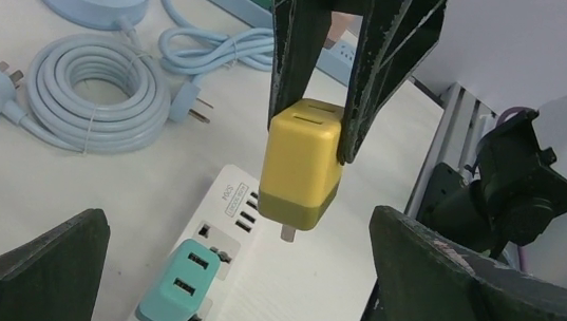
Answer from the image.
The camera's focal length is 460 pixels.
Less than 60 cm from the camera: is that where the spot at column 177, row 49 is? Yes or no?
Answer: yes
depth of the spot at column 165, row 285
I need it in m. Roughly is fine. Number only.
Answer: 0.24
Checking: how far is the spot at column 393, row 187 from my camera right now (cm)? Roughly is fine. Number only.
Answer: 50
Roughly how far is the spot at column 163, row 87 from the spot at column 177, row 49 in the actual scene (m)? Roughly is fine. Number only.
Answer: 0.09
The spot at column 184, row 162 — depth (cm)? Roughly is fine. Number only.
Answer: 38
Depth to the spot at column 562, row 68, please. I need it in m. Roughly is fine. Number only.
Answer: 0.65
